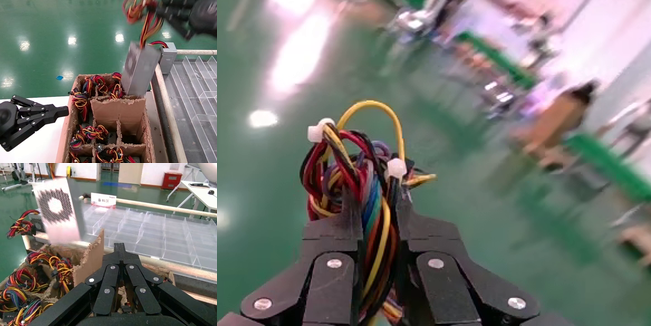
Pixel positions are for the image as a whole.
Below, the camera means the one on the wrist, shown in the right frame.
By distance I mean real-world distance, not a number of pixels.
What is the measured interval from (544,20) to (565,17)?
9.49 inches

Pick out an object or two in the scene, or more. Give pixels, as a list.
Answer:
- wires (358,164)

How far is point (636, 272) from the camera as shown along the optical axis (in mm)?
4717

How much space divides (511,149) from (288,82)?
9.692 feet

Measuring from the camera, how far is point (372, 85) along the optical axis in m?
4.298

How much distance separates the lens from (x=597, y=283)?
3968 millimetres

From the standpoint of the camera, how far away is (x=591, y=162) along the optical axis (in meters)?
5.661

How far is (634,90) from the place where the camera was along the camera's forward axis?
19.570ft

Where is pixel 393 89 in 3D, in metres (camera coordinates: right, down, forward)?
(-0.384, -0.670, 4.548)

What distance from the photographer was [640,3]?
600.3 centimetres

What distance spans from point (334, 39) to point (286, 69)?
4.445ft

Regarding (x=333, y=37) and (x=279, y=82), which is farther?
(x=333, y=37)

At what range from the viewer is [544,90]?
20.828 ft

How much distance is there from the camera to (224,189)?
6.521 ft

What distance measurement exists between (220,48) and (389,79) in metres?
1.972

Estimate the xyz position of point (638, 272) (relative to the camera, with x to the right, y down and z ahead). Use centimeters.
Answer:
(183.5, 100.3, 477.4)

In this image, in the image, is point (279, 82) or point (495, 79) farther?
point (495, 79)

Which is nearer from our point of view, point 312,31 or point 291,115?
point 291,115
